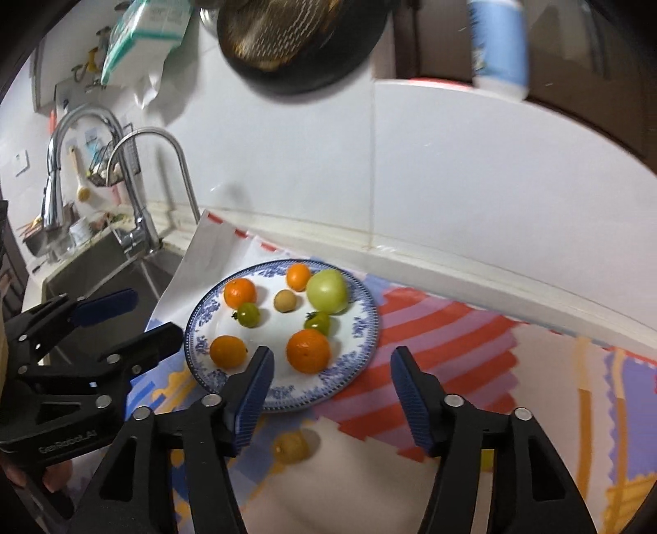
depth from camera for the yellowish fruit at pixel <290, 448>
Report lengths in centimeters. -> ~15.4 centimeters
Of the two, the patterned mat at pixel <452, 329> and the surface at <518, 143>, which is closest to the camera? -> the surface at <518, 143>
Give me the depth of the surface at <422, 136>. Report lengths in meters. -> ~0.210 meters
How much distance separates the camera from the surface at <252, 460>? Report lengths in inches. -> ~6.3 inches
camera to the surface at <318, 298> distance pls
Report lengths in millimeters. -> ~266 millimeters
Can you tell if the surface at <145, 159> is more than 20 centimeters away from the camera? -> yes
